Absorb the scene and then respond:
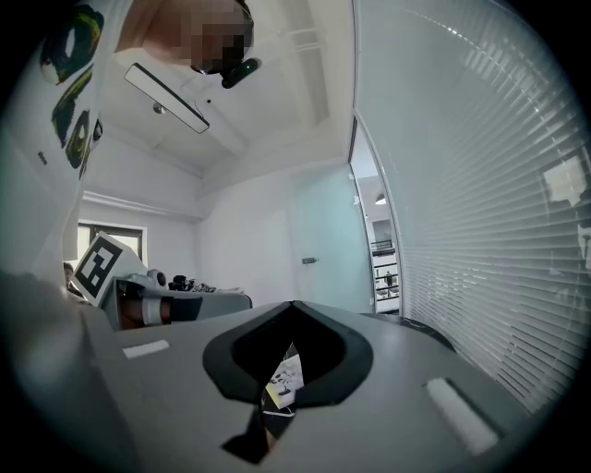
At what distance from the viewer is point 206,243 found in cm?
243.1

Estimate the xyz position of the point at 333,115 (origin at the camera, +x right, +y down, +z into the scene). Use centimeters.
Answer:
(58.3, -179.0, 171.7)

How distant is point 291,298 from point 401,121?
2.141 meters

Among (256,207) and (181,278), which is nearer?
(181,278)

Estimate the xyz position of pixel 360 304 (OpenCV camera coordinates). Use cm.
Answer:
(87.8, 95.2, 167.0)

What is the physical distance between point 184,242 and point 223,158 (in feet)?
6.258

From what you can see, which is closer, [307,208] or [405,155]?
[405,155]

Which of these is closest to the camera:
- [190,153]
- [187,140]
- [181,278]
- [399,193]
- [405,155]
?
[405,155]

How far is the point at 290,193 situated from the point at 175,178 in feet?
7.676

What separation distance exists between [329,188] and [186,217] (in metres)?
2.635

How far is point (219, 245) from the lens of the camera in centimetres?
233.4

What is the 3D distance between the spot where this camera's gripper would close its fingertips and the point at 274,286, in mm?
2032

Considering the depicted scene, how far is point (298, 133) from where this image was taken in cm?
216.1

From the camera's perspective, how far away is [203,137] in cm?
195.4

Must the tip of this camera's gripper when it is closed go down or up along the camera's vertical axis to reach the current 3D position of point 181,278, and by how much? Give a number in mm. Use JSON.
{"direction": "down", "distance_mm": 458}

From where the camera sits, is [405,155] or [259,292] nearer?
[405,155]

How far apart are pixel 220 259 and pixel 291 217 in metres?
1.486

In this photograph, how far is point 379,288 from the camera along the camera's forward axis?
1.791 meters

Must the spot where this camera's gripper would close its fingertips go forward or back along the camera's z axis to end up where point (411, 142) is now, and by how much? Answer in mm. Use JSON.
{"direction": "forward", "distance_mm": 374}

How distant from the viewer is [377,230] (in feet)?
9.932

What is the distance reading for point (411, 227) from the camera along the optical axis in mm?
664

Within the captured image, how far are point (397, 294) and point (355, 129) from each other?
2282 mm

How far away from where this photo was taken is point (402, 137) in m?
0.533

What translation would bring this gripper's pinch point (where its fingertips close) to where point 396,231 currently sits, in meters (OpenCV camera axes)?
(0.695, -0.069, 0.725)

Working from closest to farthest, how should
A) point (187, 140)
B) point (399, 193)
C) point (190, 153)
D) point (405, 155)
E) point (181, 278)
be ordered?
point (405, 155) < point (399, 193) < point (181, 278) < point (187, 140) < point (190, 153)

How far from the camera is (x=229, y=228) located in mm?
2297

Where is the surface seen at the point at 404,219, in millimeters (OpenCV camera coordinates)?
(664, -87, 721)
